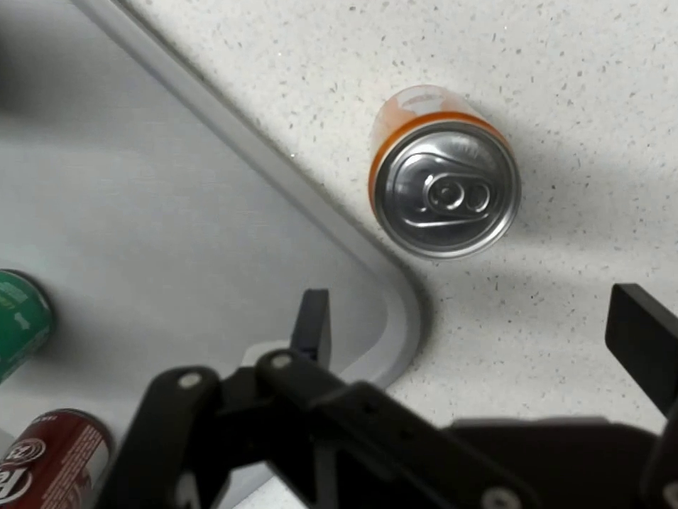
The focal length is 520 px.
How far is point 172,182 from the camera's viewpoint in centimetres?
29.7

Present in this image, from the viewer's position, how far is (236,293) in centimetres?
32.4

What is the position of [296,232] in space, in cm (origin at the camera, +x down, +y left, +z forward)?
(-1.3, 2.5, 30.5)

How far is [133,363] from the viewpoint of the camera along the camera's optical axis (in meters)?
0.349

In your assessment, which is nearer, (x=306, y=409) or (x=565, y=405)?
(x=306, y=409)

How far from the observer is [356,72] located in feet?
0.882

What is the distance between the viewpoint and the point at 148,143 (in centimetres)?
28.9

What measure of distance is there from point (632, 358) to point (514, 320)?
0.184 m

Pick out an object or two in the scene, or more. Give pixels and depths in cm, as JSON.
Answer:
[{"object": "grey tray", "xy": [146, 177], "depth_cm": 29.7}, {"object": "dark red can", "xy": [47, 461], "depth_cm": 32.7}, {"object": "orange can", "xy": [446, 194], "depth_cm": 17.6}]

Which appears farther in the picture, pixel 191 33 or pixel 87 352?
pixel 87 352

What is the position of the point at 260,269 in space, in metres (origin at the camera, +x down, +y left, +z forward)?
(0.009, 0.047, 0.316)

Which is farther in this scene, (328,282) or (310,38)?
(328,282)

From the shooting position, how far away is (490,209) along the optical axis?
0.178 m

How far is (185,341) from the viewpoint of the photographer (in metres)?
0.340

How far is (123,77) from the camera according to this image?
0.905 ft

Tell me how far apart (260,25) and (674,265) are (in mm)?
273

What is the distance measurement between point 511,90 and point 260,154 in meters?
0.136

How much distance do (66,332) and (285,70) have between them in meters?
0.217
